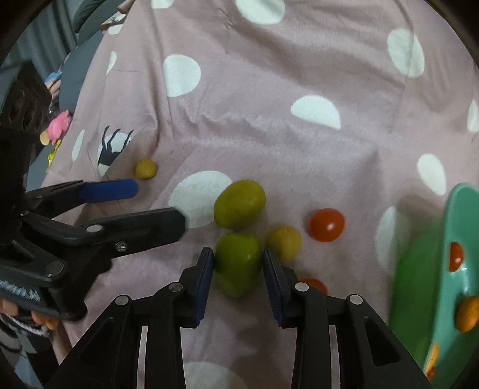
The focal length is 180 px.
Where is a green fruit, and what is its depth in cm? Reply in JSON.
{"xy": [242, 201], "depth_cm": 13.5}
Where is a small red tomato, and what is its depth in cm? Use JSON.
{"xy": [326, 223], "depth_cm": 12.4}
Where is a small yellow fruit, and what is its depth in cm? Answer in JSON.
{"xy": [145, 169], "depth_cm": 19.7}
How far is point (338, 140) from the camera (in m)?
0.165
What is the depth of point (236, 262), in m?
0.105
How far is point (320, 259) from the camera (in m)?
0.128
